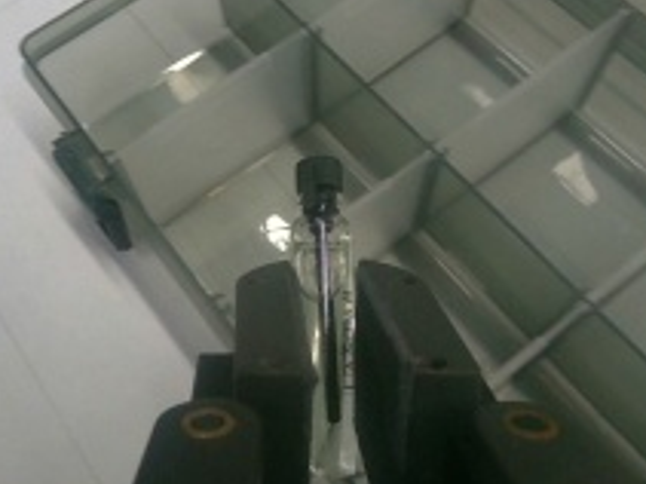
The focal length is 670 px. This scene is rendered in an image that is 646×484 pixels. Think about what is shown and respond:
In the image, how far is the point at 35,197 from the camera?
20.6 centimetres

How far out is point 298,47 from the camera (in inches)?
6.98

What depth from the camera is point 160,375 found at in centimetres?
18.1

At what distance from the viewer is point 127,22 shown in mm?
194

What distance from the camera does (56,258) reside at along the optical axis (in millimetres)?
197

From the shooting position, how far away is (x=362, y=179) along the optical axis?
7.93 inches

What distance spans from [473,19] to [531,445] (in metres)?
0.187

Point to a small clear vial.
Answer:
[326, 252]

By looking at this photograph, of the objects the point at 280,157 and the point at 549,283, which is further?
the point at 280,157

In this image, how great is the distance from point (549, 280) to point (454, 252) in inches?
1.47

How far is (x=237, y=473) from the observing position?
6.0cm

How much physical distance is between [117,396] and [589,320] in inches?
4.77

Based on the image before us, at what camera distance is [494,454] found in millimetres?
65

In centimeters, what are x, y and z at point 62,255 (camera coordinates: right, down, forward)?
(-7.9, 0.4, 19.7)

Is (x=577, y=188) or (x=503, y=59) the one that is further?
(x=503, y=59)

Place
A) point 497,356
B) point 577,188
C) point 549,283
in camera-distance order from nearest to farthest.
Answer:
point 549,283, point 497,356, point 577,188

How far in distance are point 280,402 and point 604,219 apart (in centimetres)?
15.3

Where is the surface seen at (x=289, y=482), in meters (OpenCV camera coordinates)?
(-0.004, 0.027, 0.073)
